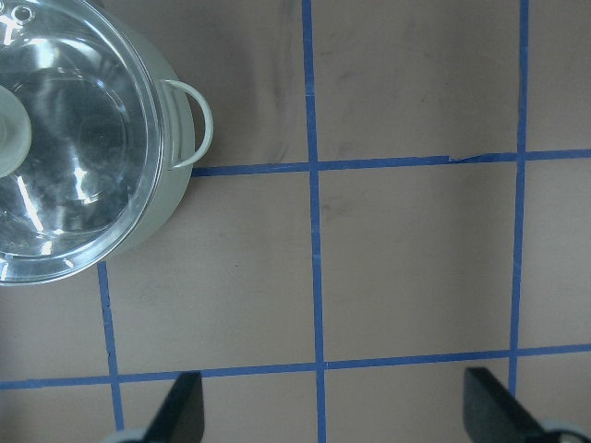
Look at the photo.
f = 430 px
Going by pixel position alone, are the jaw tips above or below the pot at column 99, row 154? Below.
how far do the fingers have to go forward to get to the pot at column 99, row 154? About 27.4 centimeters.
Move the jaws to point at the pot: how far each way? 21.0 centimeters left; 10.0 centimeters up.
